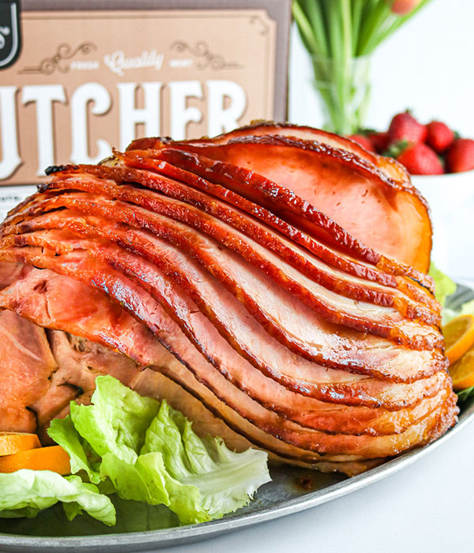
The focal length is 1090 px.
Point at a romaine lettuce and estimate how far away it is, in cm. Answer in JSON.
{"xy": [156, 455], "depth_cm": 51.4}
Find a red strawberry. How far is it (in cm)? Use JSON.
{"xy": [420, 159], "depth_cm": 84.5}
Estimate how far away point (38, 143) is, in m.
0.926
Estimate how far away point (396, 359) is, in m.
0.541
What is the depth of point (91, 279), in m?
0.523
